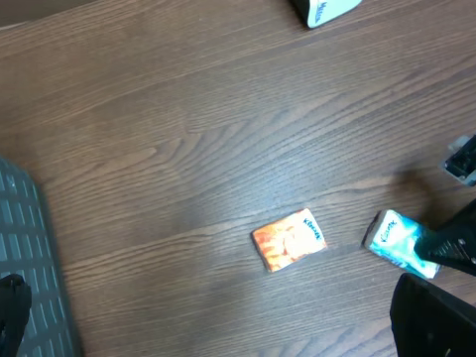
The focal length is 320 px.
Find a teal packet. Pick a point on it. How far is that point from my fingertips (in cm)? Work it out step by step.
Where the fingertips would meet: pixel (197, 293), depth ≈ 9.5 cm
Teal packet: pixel (394, 232), depth ≈ 36.7 cm
Forward = object depth - fingertip depth = 36.7 - 9.5 = 27.2 cm
Right of the fingertips ≈ 22.3 cm
Down from the fingertips ≈ 2.7 cm
Distance = √(forward² + right² + down²) = √(27.2² + 22.3² + 2.7²) = 35.3 cm
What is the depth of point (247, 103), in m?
0.44
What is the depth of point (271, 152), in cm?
42.4
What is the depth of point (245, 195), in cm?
41.8
